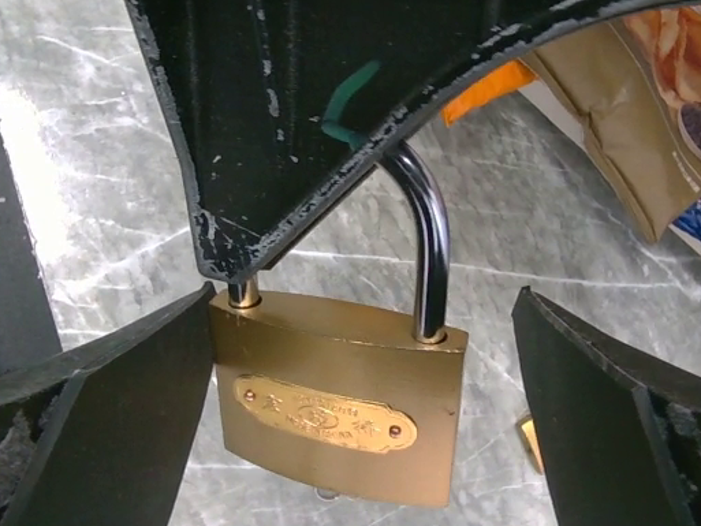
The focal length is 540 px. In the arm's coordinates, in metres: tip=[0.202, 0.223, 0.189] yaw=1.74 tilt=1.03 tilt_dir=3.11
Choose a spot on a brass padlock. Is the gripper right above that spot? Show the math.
Brass padlock: at (340, 391)
Spot straight below the gripper: (363, 304)
Gap right in the picture ≈ -0.011 m
Gap up in the picture ≈ -0.021 m
Picture right, in the arm's axes = (cos(yaw), sin(yaw)) = (cos(1.74), sin(1.74)) = (-0.168, 0.986)
Picture up, in the arm's axes = (-sin(yaw), cos(yaw)) = (-0.986, -0.168)
Move = gap right × picture right + gap up × picture up = -0.011 × (-0.168, 0.986) + (-0.021) × (-0.986, -0.168) = (0.023, -0.007) m
New position = tip + move = (0.202, 0.223) + (0.023, -0.007) = (0.225, 0.216) m
Distance to move = √(0.023² + (-0.007)²) = 0.024 m
Lined up (within 0.02 m)? 0.024 ≥ 0.02, so no
